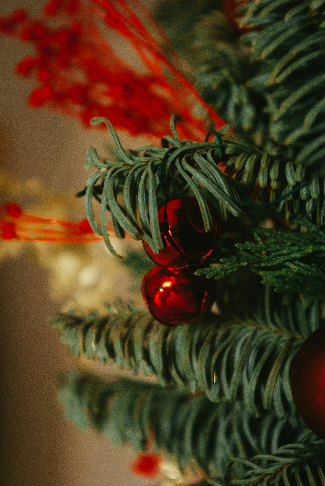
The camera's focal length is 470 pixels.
Taking 10 cm as the threshold, is the red bauble @ <184, 234> beyond it from the camera? Answer: Yes
In this image, which is closer: the point at <267, 319> or the point at <150, 163>? Answer: The point at <150, 163>
How far would I have to move to get from the red bauble @ <184, 234> to the point at <299, 26> in a straight line (cm)? Answer: Roughly 11.0 cm
How far from the camera would you say the point at <299, 26> is (cm)? Answer: Roughly 21.0 cm
